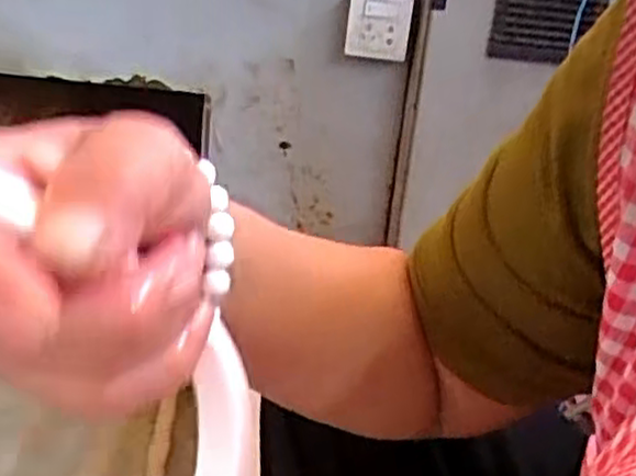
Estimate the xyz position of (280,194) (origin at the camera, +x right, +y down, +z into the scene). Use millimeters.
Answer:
(-59, -68, 1265)

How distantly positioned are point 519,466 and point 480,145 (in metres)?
0.810

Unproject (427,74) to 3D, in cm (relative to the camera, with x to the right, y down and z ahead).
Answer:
(15.6, -23.2, 114.4)

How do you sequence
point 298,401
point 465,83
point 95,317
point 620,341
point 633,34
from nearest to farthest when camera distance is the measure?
point 95,317 → point 633,34 → point 620,341 → point 298,401 → point 465,83

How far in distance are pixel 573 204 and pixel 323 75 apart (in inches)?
38.11

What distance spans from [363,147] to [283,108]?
138 mm

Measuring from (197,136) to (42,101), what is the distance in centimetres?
25.8

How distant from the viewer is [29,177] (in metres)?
0.200

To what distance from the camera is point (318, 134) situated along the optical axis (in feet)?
4.104

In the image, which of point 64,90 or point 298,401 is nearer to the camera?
point 298,401

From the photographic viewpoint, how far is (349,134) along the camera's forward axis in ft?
4.110

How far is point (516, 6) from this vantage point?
41.36 inches

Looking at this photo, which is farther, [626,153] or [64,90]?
[64,90]

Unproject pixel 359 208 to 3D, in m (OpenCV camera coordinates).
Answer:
(0.067, -0.046, 1.275)

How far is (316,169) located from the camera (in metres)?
1.264

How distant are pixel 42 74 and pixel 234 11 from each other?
33.4cm

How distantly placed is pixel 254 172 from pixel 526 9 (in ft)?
1.519

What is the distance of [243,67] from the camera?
1273 millimetres

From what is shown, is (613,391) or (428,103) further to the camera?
(428,103)

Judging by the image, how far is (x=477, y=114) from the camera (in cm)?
121.0

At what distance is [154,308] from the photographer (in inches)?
7.65

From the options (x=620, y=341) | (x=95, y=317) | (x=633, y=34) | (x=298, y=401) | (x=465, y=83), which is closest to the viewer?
(x=95, y=317)

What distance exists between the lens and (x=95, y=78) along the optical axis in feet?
4.082
